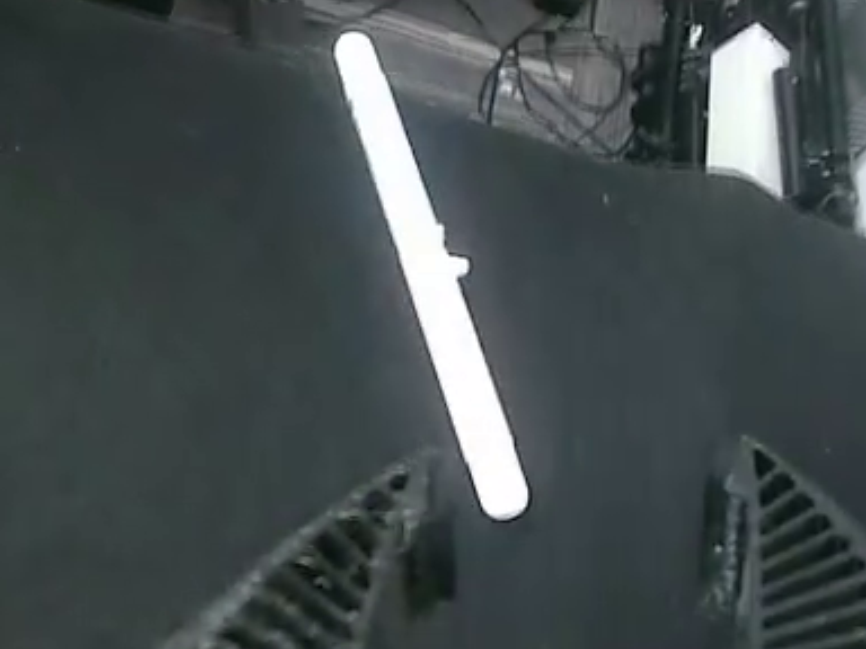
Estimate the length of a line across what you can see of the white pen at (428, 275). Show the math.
Actual span ≈ 1.7 cm
Edge pixels: (406, 283), (469, 263)
Apparent span = √((469 − 406)² + (283 − 263)²) = 66 px
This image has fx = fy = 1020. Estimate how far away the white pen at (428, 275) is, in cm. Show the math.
Depth = focal length × actual span / apparent span = 1020 × 1.7 / 66 = 26.3 cm
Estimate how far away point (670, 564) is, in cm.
24.0
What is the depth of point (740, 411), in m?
0.263
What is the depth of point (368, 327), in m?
0.248
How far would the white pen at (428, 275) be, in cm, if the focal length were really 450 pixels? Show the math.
Depth = focal length × actual span / apparent span = 450 × 1.7 / 66 = 11.6 cm
